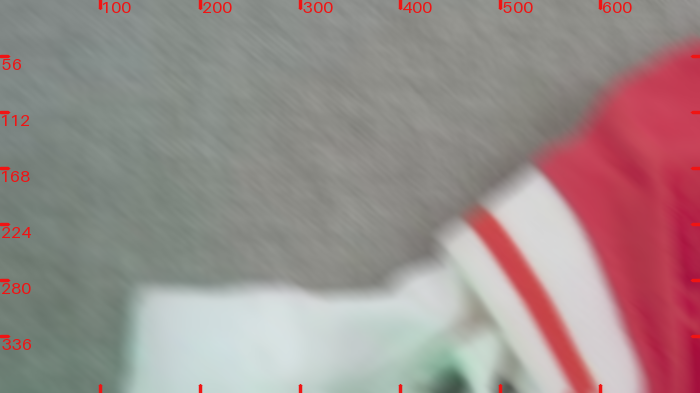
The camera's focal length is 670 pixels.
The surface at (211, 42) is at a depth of 127 mm.
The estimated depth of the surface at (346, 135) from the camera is 121 mm.
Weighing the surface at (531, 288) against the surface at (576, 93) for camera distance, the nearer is the surface at (531, 288).
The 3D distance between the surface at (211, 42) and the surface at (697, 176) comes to 90 mm.
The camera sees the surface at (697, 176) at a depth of 117 mm.
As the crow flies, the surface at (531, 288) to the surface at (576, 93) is 47 mm.
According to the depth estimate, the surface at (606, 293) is 107 mm from the camera.
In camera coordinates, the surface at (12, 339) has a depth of 103 mm.
